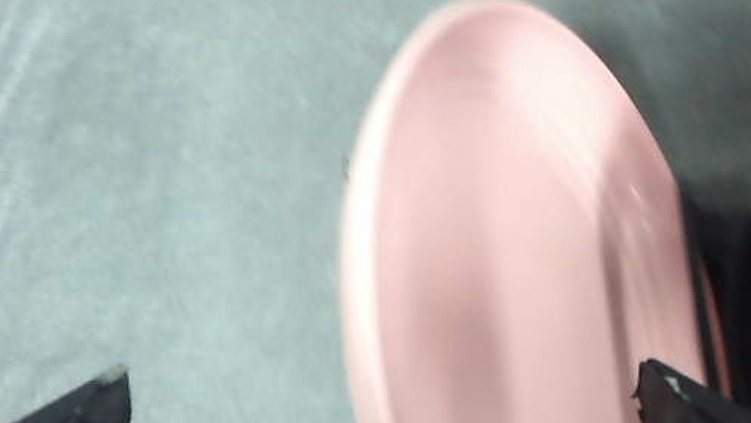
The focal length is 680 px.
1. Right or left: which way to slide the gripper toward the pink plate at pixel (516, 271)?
right
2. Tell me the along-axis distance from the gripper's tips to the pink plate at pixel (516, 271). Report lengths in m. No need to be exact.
0.11
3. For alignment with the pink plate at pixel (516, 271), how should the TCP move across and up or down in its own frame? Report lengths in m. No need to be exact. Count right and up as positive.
[0.04, -0.03]
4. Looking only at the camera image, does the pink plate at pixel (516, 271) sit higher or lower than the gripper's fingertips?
higher
